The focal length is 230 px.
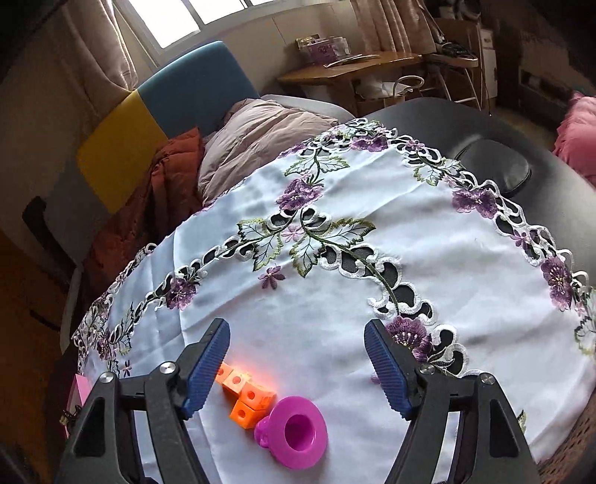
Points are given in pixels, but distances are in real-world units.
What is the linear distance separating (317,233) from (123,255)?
58.4 centimetres

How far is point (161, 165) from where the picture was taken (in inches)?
20.15

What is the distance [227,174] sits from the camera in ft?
1.509

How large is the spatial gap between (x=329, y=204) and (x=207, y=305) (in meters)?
0.189

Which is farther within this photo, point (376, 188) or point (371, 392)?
point (376, 188)

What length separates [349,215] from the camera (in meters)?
0.249

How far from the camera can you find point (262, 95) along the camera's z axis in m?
0.908

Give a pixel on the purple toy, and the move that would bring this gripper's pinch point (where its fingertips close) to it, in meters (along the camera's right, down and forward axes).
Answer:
(298, 436), offset (0.000, 0.093, 0.004)

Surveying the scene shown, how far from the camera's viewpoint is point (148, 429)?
178 mm

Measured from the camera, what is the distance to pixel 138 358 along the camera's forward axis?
24.4cm

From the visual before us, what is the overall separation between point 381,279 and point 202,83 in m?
0.875

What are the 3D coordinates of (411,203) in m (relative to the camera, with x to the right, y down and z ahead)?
(0.127, -0.063, 0.225)

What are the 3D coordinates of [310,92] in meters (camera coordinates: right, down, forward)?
(0.059, -0.715, 0.779)

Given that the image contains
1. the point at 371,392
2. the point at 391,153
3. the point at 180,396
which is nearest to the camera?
the point at 180,396

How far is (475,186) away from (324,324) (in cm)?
24.2

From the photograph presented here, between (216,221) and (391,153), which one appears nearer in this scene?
(391,153)

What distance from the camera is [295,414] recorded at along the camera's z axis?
0.134 m

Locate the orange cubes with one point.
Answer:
(246, 398)

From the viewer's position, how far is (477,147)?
234 mm
